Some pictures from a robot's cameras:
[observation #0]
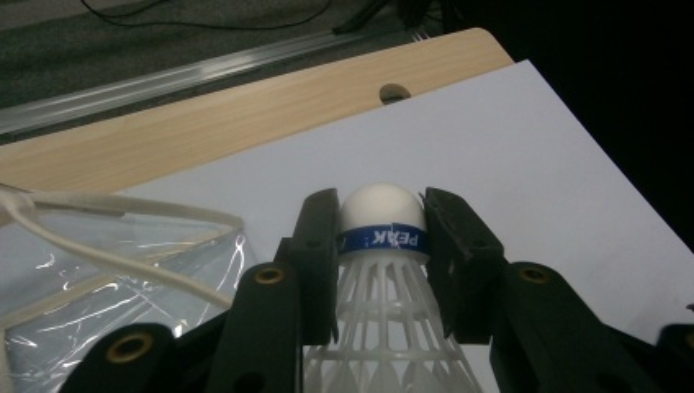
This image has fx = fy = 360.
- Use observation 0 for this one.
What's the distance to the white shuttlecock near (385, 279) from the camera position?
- That's 8.9 cm.
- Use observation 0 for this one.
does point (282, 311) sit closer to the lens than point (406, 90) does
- Yes.
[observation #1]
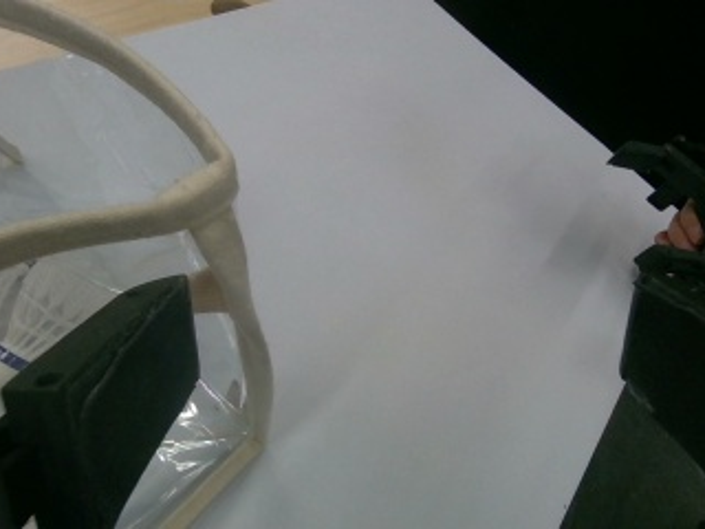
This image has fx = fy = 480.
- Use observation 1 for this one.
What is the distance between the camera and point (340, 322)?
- Roughly 33.7 cm from the viewpoint.
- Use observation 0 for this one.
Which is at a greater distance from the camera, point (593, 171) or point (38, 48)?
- Point (38, 48) is deeper.
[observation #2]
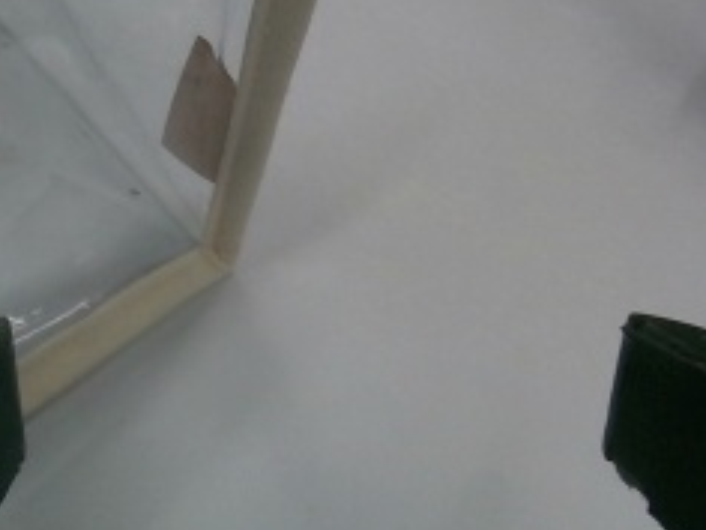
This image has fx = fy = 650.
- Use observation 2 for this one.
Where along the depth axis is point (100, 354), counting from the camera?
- It's roughly 14.2 cm from the lens.
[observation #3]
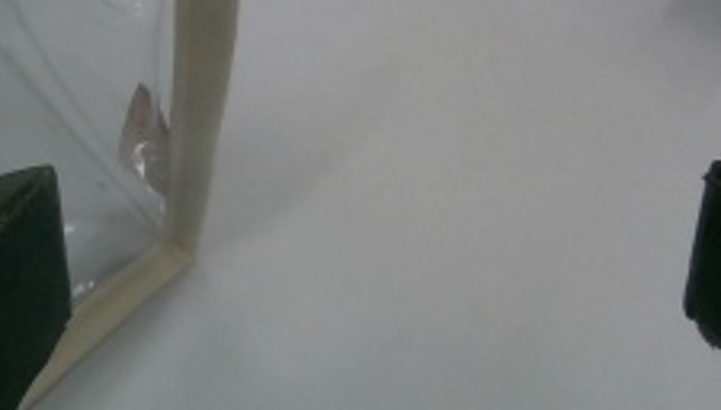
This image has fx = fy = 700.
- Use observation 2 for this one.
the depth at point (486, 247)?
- The camera is 24.1 cm from point (486, 247).
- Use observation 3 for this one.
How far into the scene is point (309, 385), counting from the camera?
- It's 20.8 cm away.
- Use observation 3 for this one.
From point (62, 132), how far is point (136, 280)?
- They're about 5.4 cm apart.
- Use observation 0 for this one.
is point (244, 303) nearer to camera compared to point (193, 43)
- Yes.
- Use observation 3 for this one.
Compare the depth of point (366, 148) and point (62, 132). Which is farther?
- The more distant is point (366, 148).
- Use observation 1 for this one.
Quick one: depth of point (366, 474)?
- That's 29.1 cm.
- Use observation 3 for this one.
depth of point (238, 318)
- Looks like 20.8 cm.
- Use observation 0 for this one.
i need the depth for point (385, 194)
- Roughly 10.7 cm from the viewpoint.
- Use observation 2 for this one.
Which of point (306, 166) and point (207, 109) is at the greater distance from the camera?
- Point (306, 166), I'd say.
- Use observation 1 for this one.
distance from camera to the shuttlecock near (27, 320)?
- Roughly 24.1 cm.
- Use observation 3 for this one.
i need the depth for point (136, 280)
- I'd say 19.1 cm.
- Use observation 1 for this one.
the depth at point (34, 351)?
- Approximately 23.9 cm.
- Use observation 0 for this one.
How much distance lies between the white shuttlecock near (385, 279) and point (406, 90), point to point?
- I'd say 46.8 cm.
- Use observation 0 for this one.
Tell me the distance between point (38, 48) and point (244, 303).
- About 150.7 cm.
